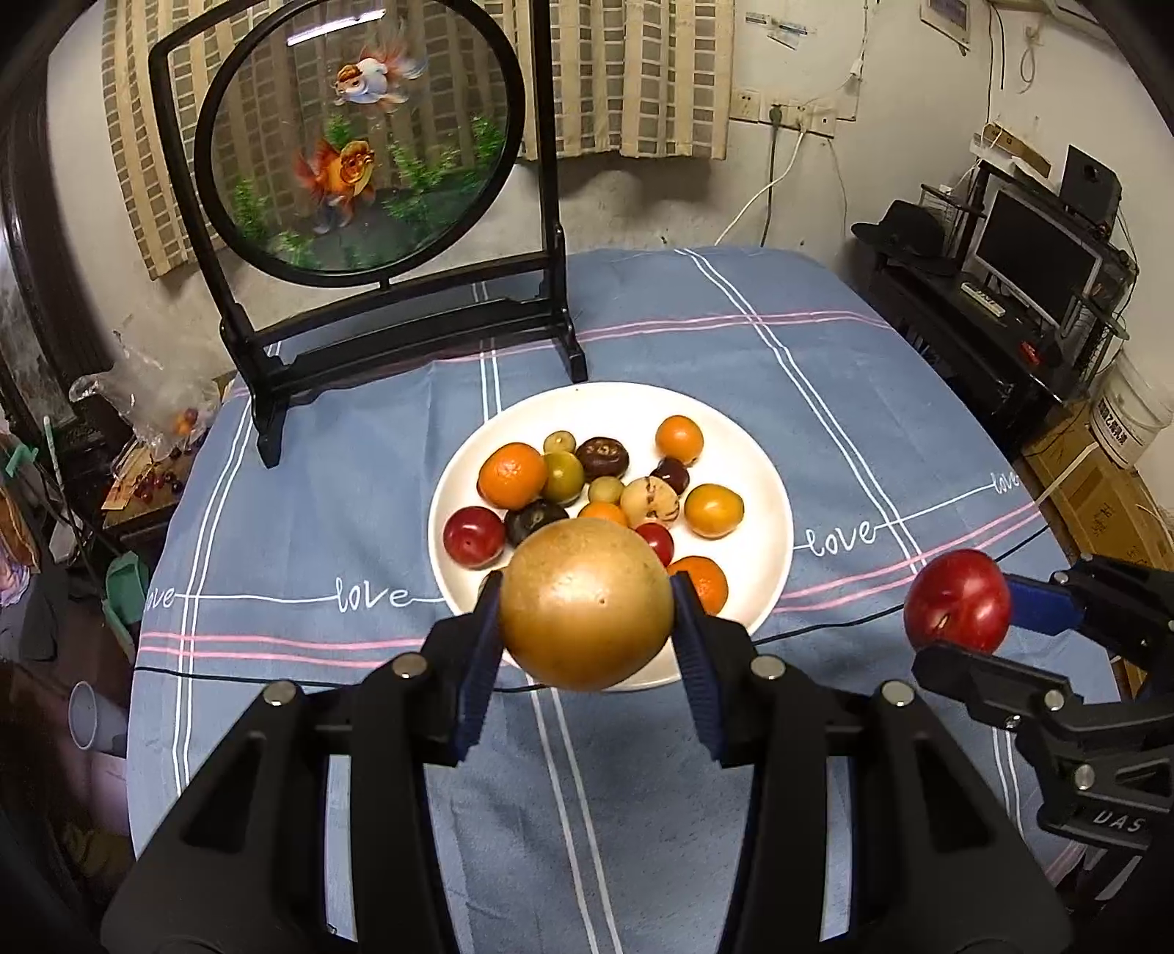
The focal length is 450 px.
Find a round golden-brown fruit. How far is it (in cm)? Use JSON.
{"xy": [586, 603], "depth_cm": 9.8}
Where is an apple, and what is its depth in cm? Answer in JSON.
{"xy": [957, 602], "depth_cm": 9.3}
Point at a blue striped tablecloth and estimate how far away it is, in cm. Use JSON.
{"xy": [330, 528], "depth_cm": 33.0}
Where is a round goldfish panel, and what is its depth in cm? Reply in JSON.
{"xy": [359, 139], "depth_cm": 27.0}
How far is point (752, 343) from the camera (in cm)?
45.9
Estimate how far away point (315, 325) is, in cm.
37.6
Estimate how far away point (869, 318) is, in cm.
51.1
